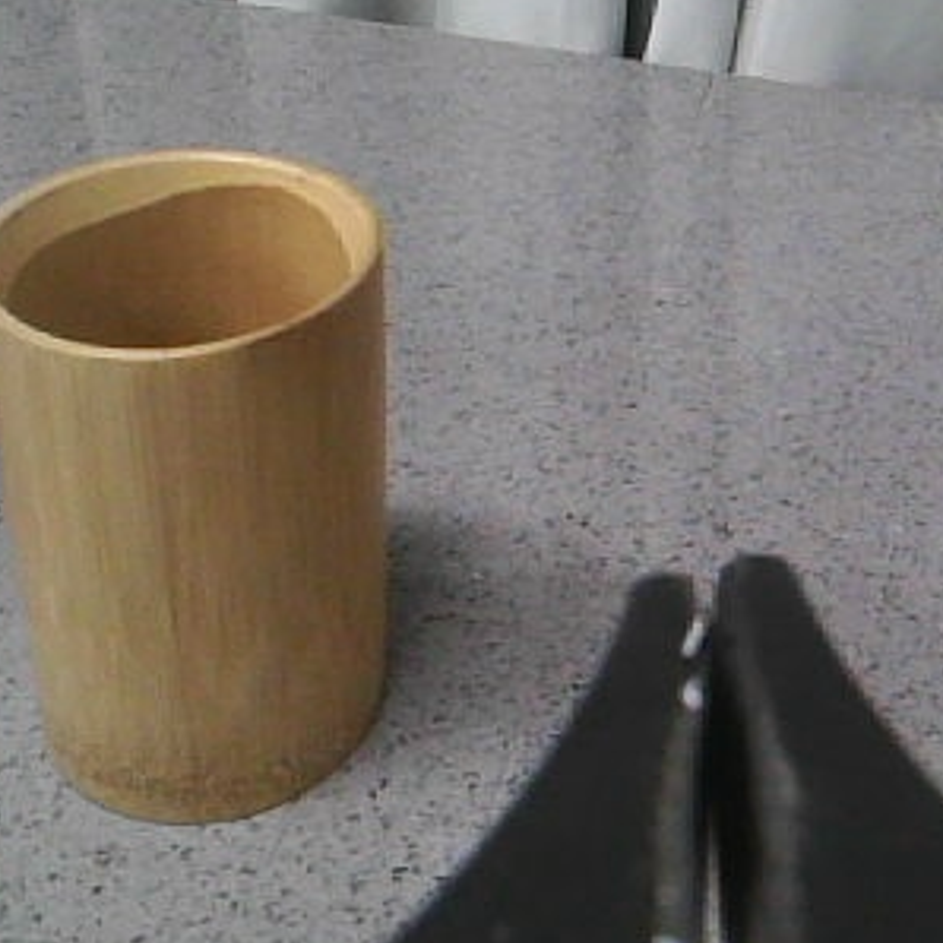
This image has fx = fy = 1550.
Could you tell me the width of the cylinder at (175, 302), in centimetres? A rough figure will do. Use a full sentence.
Width-wise, the cylinder at (175, 302) comes in at 7 cm.
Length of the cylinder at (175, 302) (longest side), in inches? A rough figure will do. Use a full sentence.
Measured end to end, the cylinder at (175, 302) is approximately 6 in.
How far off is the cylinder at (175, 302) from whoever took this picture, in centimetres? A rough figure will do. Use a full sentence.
Seen from the camera, the cylinder at (175, 302) lies at a depth of 36 cm.
